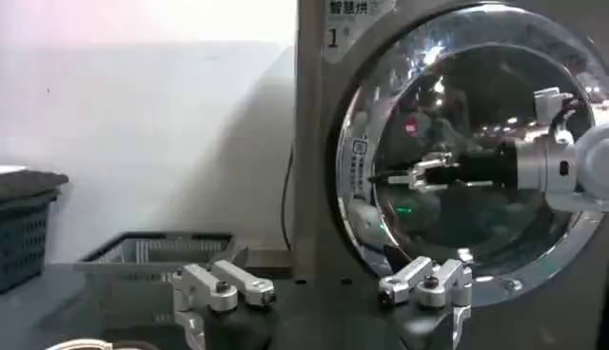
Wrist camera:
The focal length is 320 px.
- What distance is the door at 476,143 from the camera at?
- Roughly 0.598 metres from the viewpoint.
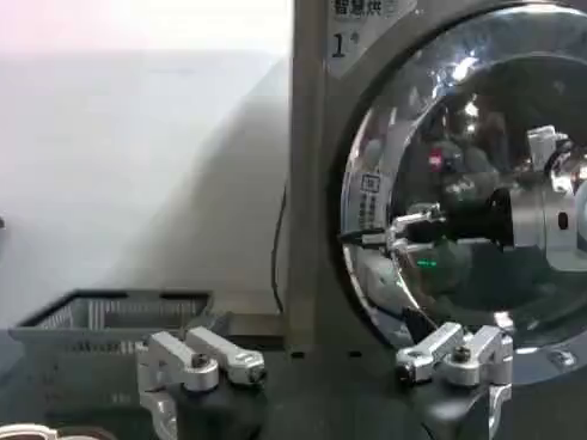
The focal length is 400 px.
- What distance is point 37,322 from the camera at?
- Roughly 1.026 metres from the viewpoint.
